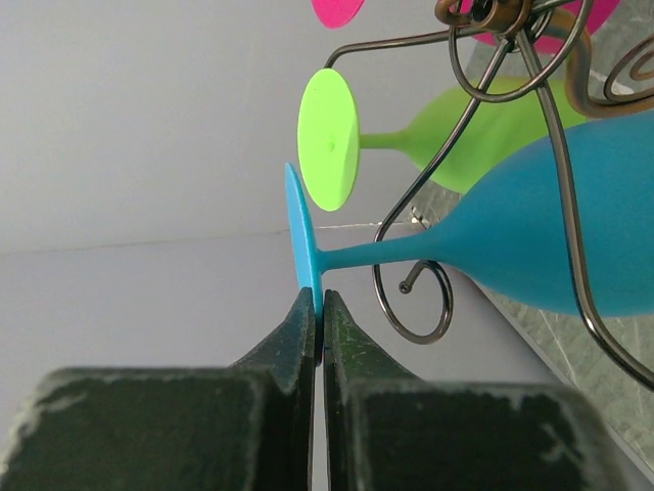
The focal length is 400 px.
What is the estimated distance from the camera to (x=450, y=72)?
554 mm

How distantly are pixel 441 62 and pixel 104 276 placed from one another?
0.51m

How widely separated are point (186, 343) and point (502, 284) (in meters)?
0.36

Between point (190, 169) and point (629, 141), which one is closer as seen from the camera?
point (629, 141)

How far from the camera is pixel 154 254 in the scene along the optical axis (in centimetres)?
52.2

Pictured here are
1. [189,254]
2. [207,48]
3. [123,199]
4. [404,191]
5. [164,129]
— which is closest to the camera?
[207,48]

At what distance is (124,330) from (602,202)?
17.30 inches

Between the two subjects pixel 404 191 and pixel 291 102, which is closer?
pixel 291 102

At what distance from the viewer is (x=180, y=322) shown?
45.0 centimetres

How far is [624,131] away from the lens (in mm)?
142

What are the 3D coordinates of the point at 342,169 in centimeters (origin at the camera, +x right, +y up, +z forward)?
(0.9, 4.1, 20.7)

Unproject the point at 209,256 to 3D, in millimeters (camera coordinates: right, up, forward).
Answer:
(-157, -11, 543)

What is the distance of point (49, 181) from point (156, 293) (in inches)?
6.65

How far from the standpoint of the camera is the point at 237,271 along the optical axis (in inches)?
20.93

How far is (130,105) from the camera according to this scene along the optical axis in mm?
424

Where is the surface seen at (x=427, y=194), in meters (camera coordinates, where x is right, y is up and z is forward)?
(0.165, 0.087, 0.651)

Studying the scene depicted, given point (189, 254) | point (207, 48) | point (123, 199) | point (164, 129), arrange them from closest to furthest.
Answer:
point (207, 48), point (164, 129), point (123, 199), point (189, 254)

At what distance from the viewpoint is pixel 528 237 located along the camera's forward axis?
5.44 inches

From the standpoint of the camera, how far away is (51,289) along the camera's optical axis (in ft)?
1.47

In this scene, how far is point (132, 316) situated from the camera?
1.451 feet

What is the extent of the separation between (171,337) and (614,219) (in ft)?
1.36

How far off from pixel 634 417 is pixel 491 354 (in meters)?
0.15

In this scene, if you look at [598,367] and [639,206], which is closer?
[639,206]
